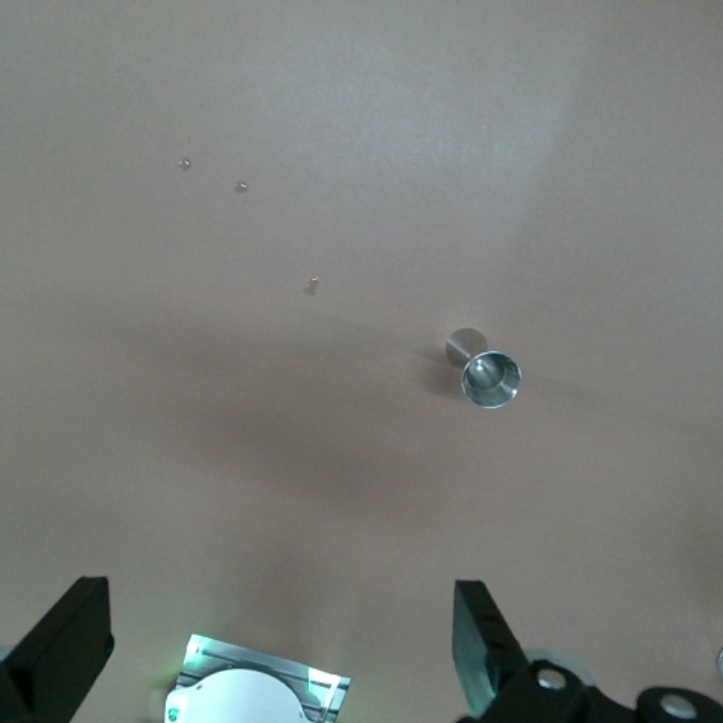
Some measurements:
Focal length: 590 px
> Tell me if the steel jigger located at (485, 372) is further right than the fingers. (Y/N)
Y.
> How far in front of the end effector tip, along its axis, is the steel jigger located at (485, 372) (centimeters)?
Roughly 33.7 cm.
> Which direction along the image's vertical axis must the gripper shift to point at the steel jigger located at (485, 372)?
Up.
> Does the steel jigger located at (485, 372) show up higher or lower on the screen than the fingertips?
Higher.
